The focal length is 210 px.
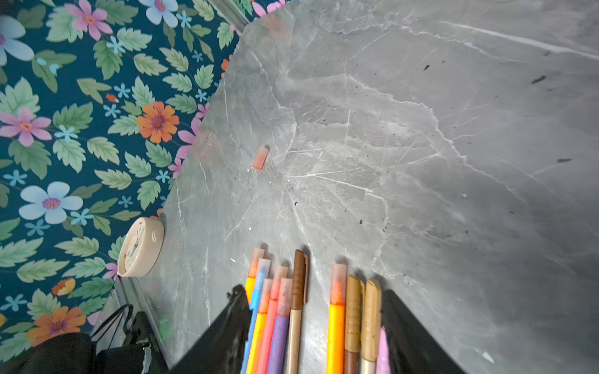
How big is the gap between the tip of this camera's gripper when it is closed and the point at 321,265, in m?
0.149

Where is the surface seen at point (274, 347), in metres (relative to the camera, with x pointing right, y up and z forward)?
(-0.037, -0.165, 0.225)

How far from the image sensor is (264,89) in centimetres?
44.3

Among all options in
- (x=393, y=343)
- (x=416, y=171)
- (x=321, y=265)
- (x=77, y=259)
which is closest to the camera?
(x=393, y=343)

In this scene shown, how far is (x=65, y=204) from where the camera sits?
0.472m

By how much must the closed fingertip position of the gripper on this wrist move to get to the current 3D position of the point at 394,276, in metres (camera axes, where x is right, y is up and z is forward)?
(0.078, -0.030, 0.098)

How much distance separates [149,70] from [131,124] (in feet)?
0.437

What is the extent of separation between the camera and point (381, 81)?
274mm

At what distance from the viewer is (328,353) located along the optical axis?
19.3cm

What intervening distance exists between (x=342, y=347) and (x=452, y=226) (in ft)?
0.462

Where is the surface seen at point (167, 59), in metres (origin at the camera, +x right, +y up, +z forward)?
(-0.369, 0.299, 0.544)

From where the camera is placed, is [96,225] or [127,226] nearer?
[96,225]

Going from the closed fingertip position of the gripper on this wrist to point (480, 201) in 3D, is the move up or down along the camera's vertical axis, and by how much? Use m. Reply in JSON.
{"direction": "up", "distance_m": 0.036}

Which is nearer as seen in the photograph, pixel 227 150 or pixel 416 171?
pixel 416 171

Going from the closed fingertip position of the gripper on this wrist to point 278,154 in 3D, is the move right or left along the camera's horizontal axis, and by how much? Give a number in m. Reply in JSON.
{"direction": "left", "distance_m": 0.051}

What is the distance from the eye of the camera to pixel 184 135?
2.003ft

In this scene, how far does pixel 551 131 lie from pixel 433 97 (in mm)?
97

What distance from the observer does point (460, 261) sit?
16.9cm

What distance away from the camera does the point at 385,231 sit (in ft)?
0.690

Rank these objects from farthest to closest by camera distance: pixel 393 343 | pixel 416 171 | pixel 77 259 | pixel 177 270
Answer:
1. pixel 77 259
2. pixel 177 270
3. pixel 416 171
4. pixel 393 343

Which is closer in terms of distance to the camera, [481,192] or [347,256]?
[481,192]

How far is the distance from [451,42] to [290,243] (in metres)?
0.289

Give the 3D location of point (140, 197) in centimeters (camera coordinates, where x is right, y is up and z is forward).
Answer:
(-45.7, -3.9, 56.7)

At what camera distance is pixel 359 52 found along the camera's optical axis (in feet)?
1.036

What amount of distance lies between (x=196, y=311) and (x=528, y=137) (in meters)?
0.453

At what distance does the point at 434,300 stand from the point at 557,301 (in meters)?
0.070

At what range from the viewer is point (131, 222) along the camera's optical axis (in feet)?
1.852
